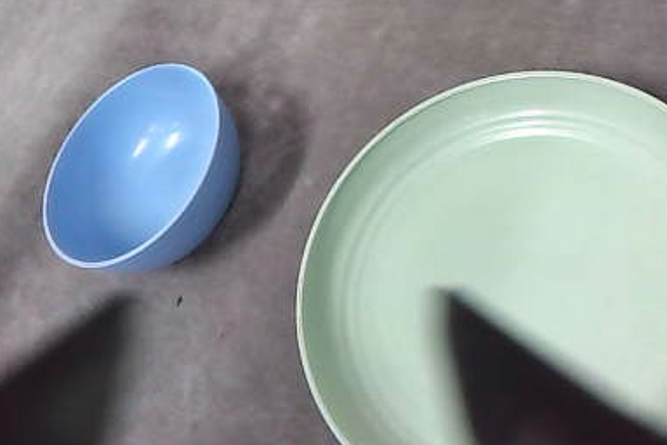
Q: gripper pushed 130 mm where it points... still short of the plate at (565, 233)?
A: yep
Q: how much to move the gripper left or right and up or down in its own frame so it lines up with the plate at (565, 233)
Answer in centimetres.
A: In gripper coordinates, pointing the fingers straight at the plate at (565, 233) calls for a shift of 12.8 cm right and 10.1 cm down.
